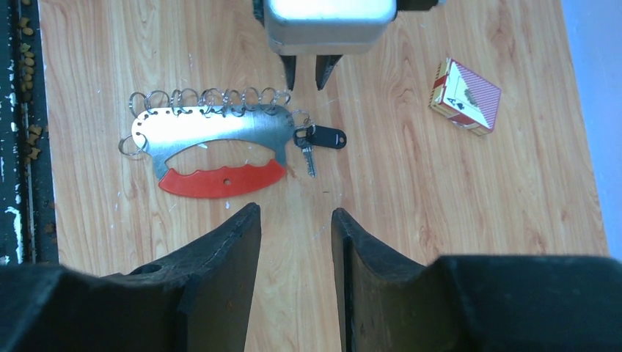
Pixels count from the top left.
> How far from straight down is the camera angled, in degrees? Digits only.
21
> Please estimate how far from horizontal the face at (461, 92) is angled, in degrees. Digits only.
0
